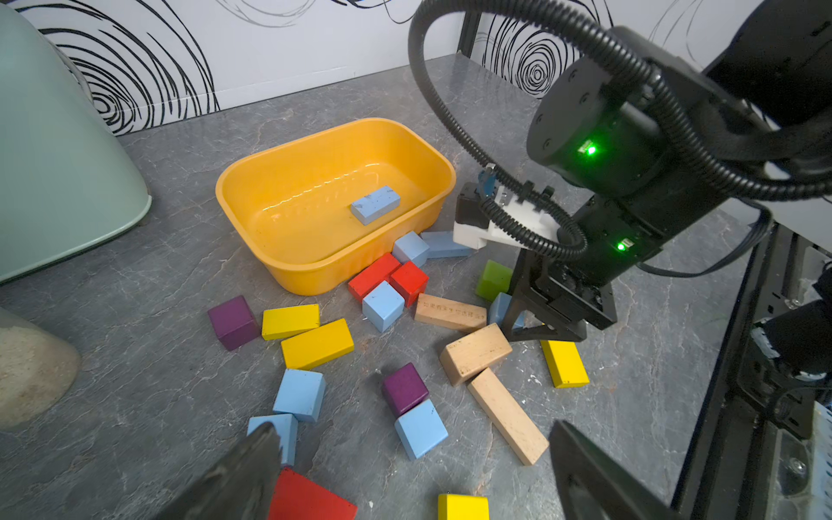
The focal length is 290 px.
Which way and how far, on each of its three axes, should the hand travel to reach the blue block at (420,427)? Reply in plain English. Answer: For the jaws to reach the blue block at (420,427), they need to travel 0.5 centimeters to the right, 12.1 centimeters down and 8.6 centimeters forward.
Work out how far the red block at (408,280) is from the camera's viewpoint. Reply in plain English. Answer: The z-distance from the camera to the red block at (408,280) is 30.2 centimeters.
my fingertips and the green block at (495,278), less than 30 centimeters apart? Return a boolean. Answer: True
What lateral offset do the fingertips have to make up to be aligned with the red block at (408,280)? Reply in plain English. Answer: The left/right gap between the gripper fingers and the red block at (408,280) measures 0.5 centimeters to the left.
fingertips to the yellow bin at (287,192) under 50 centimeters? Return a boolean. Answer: True
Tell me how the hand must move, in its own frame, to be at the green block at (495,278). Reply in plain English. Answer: The fingertips will meet the green block at (495,278) after a gripper-frame move of 9.0 centimeters to the right, 7.1 centimeters down and 21.5 centimeters forward.
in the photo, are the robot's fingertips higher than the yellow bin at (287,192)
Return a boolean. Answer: False.
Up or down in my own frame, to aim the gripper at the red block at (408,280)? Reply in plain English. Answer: To aim directly at the red block at (408,280), the end effector must shift, in its own frame, down.
